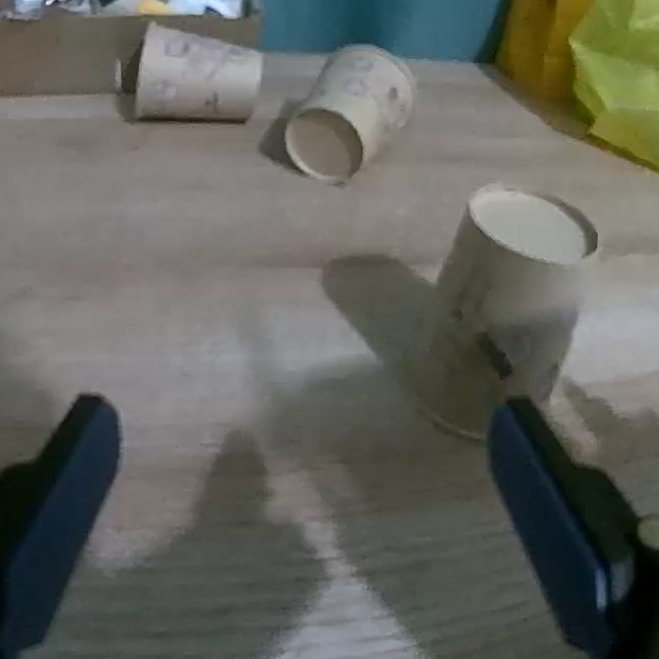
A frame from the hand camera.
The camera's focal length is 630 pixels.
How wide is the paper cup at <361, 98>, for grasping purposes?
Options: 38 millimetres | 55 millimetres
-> 55 millimetres
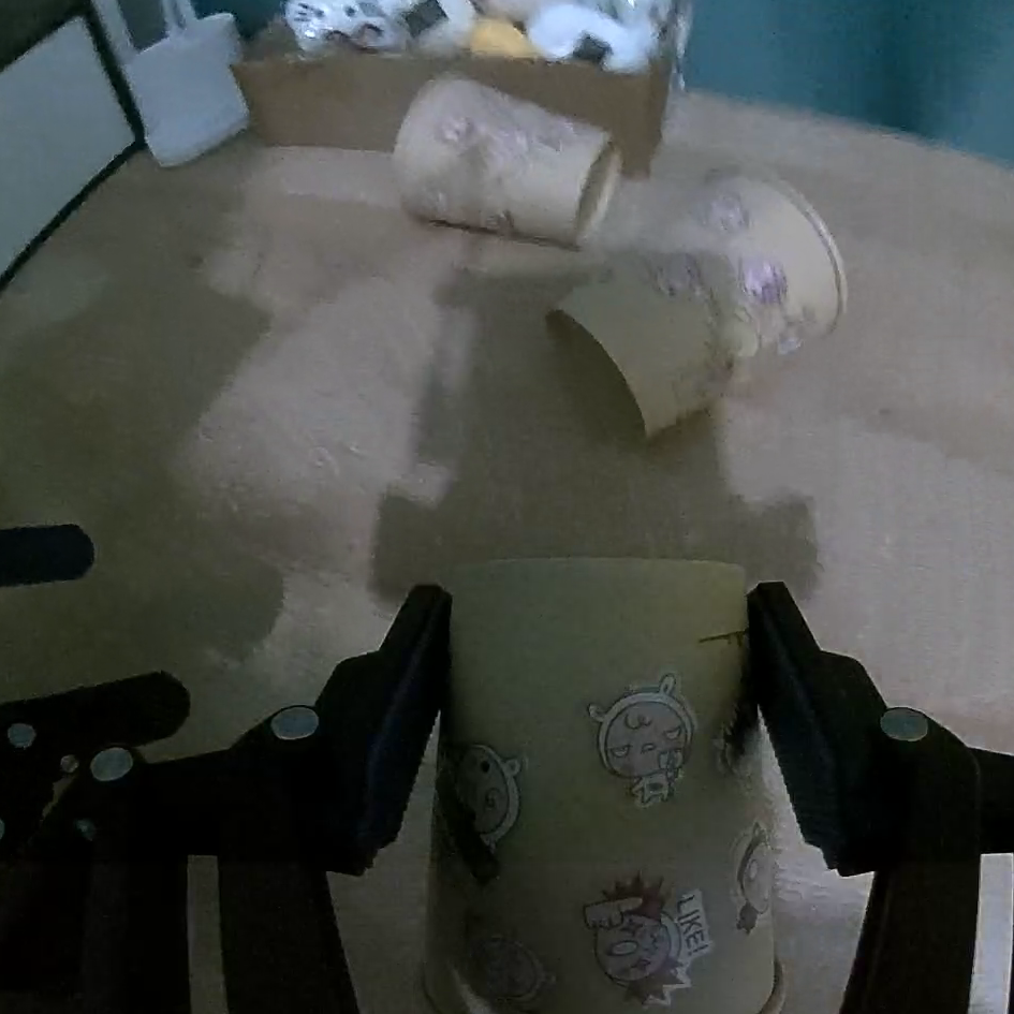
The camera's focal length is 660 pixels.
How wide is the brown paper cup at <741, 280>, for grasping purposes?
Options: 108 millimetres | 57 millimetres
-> 57 millimetres
